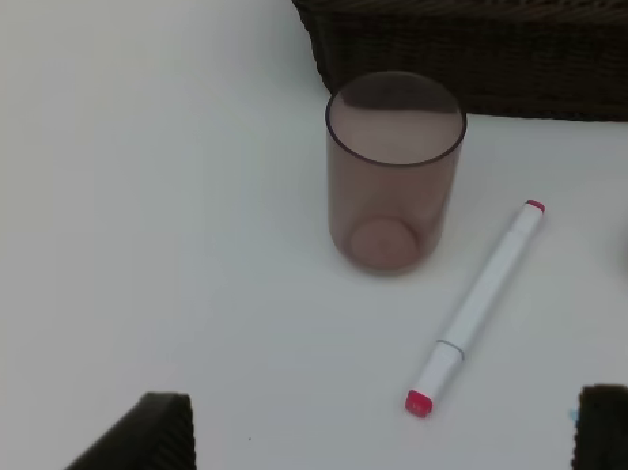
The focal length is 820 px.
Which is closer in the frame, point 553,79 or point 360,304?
point 360,304

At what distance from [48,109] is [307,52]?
184 mm

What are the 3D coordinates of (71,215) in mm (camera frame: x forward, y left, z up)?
(504, 144, 12)

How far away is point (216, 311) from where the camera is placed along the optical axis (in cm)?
46.1

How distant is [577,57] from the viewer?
0.506 meters

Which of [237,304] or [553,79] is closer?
[237,304]

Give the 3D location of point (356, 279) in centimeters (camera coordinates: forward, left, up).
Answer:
(47.5, -2.5, -2.6)

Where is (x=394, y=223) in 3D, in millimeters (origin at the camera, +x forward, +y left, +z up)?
(432, -43, 6)

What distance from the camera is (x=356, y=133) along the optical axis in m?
0.420

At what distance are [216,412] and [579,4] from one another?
0.303 meters

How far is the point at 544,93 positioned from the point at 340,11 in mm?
154

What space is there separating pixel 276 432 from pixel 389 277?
0.112 meters

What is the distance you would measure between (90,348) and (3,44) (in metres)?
0.273

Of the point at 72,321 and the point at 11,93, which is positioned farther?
the point at 11,93

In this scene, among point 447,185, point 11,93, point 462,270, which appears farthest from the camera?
point 11,93

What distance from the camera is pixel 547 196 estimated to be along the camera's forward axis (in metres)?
0.518

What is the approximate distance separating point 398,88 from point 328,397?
16.3 centimetres

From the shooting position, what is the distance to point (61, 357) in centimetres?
44.4

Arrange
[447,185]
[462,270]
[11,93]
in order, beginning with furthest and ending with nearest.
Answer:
[11,93] > [462,270] > [447,185]

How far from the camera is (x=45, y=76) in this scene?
0.585 meters

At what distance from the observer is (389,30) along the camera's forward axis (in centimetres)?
49.6

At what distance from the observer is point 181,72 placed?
0.589m

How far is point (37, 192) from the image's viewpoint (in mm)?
517
